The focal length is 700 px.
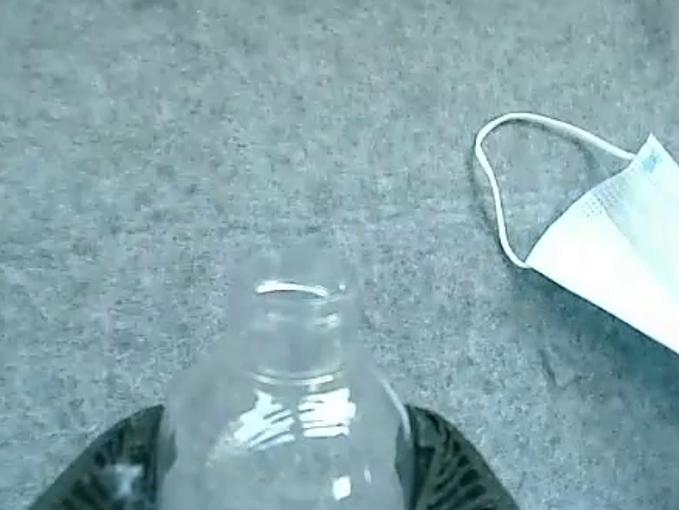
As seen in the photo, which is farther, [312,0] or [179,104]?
[312,0]

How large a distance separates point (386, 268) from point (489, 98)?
9.6 cm

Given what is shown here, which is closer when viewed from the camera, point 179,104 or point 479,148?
point 179,104

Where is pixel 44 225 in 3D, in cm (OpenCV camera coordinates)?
(-10.2, -1.0, 23.8)

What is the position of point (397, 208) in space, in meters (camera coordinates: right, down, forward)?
(0.024, -0.019, 0.291)

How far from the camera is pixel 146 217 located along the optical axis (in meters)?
0.252

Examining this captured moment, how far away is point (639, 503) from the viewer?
11.83 inches

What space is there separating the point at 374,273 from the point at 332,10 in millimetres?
113

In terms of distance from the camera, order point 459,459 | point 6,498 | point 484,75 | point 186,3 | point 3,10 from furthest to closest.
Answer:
1. point 484,75
2. point 186,3
3. point 3,10
4. point 6,498
5. point 459,459

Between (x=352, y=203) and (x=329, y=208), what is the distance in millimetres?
10

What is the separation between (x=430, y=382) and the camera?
0.279m

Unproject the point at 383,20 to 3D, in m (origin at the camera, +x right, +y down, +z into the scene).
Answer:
(0.019, -0.100, 0.310)

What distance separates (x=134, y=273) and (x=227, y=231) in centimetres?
3.8

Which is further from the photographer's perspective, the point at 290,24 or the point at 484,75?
the point at 484,75

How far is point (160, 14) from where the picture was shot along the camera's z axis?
27.3 cm

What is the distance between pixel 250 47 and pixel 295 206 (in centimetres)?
6.7

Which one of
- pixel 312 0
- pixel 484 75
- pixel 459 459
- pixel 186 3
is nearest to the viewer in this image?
pixel 459 459

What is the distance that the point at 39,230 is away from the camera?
23.7 centimetres

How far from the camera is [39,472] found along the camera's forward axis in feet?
0.725

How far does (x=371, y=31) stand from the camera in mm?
306

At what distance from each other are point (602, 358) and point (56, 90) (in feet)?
0.815

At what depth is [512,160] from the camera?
31.7 centimetres

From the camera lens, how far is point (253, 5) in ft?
0.947
